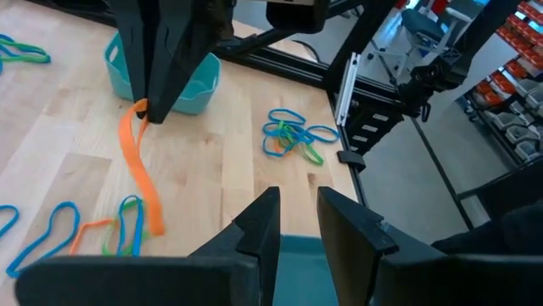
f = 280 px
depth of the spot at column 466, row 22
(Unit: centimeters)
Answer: 253 cm.
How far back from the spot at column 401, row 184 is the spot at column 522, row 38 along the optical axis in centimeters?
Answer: 93 cm.
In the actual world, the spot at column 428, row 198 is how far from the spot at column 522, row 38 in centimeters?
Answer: 231 cm.
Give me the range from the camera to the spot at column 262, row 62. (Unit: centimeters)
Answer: 58 cm.
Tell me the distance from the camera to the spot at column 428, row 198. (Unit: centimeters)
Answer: 191 cm.
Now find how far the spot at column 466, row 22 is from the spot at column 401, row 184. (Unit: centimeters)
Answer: 181 cm.
